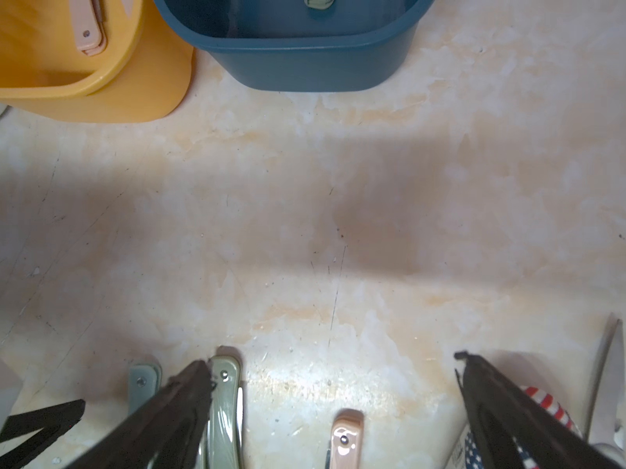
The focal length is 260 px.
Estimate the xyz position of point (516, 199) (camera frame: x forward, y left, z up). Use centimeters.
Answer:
(17.5, -14.4, 2.3)

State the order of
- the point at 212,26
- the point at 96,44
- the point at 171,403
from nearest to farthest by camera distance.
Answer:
the point at 171,403 → the point at 212,26 → the point at 96,44

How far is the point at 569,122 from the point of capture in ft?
0.56

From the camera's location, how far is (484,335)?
174 millimetres

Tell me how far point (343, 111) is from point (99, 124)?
20.8 centimetres

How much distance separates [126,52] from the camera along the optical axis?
0.16 metres

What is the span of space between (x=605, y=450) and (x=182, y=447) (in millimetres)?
240

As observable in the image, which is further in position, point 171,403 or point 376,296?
point 376,296

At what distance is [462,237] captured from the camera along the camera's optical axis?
0.18m

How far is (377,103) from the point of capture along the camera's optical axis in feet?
0.64

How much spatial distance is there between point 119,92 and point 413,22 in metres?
0.18

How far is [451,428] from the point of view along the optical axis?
175 millimetres

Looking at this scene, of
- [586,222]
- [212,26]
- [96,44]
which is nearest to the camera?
[586,222]

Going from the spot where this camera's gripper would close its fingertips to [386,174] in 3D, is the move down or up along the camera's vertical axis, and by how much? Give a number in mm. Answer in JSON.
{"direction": "up", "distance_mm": 91}

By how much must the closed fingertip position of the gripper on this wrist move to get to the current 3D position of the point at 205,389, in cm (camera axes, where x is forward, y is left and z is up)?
(0.1, 4.5, -0.1)

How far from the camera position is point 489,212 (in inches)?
6.99

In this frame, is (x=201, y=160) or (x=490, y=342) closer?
(x=490, y=342)

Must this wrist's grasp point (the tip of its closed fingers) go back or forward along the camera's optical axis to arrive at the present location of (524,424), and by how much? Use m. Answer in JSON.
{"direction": "back", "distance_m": 0.032}

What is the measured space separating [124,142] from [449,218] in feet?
0.88

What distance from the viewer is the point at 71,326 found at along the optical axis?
9.11 inches

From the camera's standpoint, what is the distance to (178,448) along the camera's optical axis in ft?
0.28

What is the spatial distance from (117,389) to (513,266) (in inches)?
12.25

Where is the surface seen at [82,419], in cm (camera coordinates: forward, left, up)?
(22.4, 18.2, -13.7)

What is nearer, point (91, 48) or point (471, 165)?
point (471, 165)

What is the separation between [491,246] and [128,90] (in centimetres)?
26.4

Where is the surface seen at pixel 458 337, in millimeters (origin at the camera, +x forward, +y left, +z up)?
(177, -102, -67)

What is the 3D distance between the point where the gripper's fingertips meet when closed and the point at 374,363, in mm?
105
